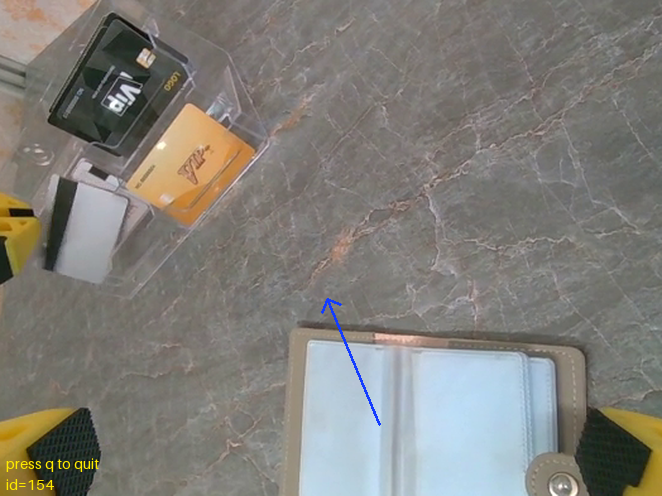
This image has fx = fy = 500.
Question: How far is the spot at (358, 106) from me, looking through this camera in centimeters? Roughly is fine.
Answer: about 29 cm

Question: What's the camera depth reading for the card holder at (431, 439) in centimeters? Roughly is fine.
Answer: about 23 cm

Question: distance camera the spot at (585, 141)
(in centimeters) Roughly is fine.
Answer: about 21 cm

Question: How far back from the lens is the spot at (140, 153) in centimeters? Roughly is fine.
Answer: about 34 cm

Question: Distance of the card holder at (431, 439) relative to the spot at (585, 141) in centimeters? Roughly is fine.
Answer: about 15 cm

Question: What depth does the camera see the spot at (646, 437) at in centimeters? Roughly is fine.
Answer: about 8 cm

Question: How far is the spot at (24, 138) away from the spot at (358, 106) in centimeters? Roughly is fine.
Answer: about 56 cm

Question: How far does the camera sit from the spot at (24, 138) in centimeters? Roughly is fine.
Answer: about 65 cm

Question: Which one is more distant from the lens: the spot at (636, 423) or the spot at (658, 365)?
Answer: the spot at (658, 365)

